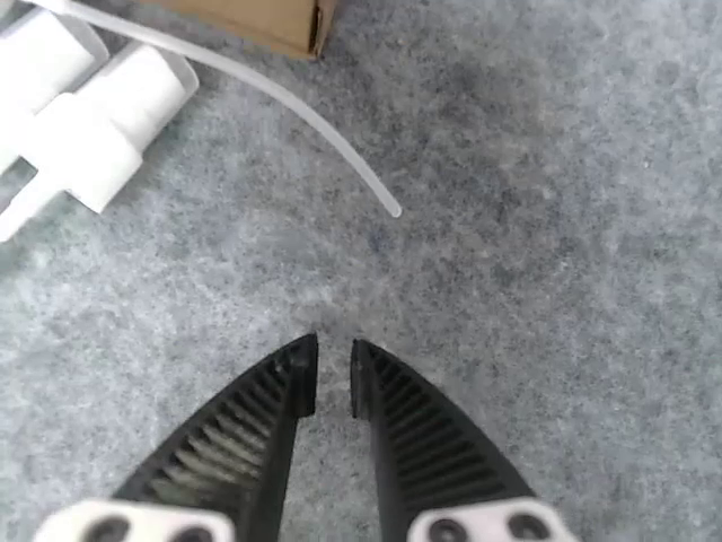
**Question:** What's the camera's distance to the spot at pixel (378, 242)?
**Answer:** 14.2 cm.

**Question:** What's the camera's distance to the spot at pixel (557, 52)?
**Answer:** 15.2 cm.

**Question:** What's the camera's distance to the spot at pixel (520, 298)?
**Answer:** 14.6 cm.

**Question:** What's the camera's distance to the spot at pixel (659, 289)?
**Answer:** 15.2 cm.

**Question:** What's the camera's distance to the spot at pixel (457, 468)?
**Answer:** 8.8 cm.

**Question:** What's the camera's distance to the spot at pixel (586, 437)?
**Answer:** 14.6 cm.

